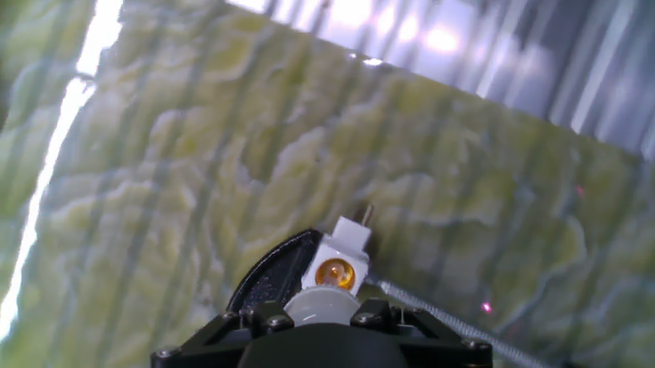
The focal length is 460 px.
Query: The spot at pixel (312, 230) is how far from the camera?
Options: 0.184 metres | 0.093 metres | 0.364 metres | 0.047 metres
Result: 0.364 metres
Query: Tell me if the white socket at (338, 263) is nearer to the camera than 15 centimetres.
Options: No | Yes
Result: No
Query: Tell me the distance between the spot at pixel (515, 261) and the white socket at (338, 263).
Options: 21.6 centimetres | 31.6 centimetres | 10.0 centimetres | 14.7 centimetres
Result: 14.7 centimetres
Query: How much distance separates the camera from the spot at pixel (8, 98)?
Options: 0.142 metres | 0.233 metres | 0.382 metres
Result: 0.382 metres
